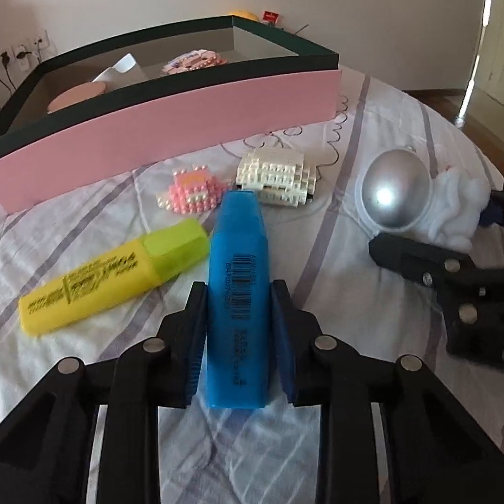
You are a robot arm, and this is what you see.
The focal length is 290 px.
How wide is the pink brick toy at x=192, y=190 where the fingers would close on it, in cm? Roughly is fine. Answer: 2 centimetres
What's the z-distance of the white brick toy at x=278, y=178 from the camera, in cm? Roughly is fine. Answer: 15 centimetres
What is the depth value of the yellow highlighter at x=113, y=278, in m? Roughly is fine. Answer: 0.12 metres
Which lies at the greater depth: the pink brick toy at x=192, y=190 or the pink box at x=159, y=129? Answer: the pink box
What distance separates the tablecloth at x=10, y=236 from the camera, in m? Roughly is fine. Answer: 0.15 metres
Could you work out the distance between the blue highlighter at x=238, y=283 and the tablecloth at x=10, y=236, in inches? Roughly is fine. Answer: 6 inches
